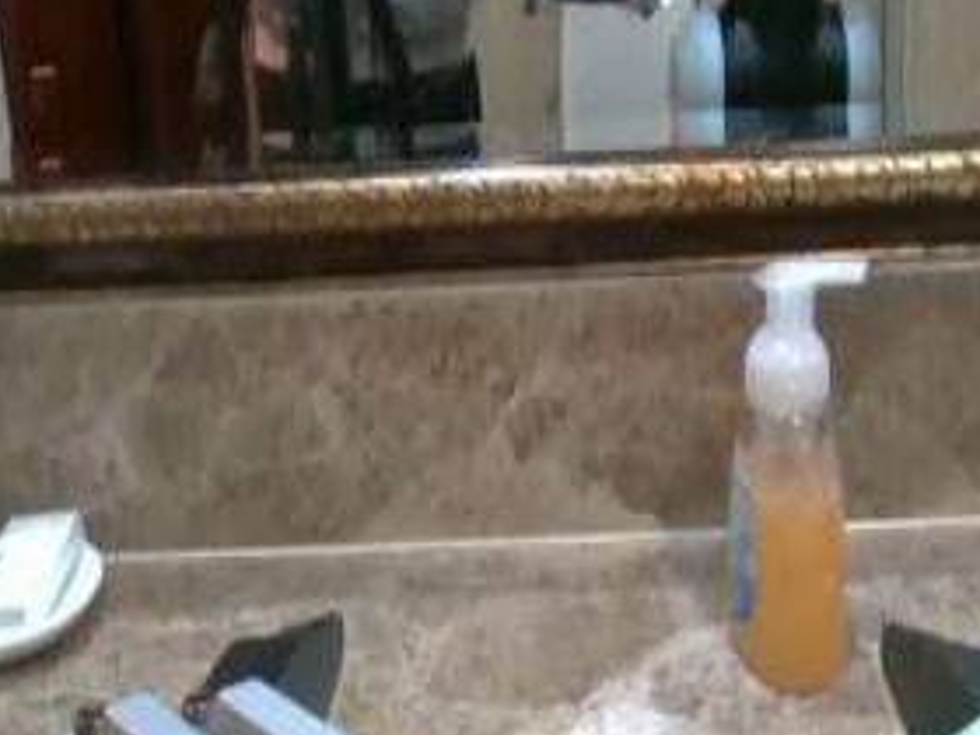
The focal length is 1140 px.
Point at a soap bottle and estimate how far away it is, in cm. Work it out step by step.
Pixel: (789, 491)
Opposite edges: (732, 473), (837, 478)
Size in the image = sqrt((837 - 732)^2 + (478 - 473)^2) = 105 px
Physical size: about 4.9 cm
Depth = focal length * physical size / size in the image = 1140 * 4.9 / 105 = 53.2 cm
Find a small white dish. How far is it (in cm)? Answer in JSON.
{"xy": [1, 603], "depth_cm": 58.5}
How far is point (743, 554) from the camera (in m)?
0.547
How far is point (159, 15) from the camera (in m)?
1.886
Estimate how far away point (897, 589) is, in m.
0.608
